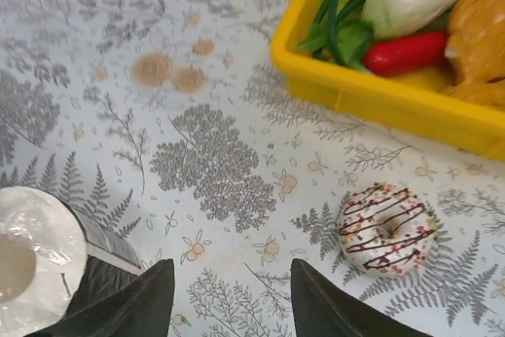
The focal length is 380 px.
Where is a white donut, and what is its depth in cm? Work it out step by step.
Location: (386, 229)
Endpoints: (351, 196), (420, 265)
Span in pixels = √((420 - 351)² + (265 - 196)²) = 98 px
Actual span ≈ 6.8 cm
Depth = focal length · actual span / span in pixels = 380 · 6.8 / 98 = 26.4 cm
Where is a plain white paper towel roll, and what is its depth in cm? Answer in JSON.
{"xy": [4, 276], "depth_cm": 21.8}
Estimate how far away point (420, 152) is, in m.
0.319
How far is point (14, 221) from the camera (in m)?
0.226
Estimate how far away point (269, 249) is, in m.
0.309
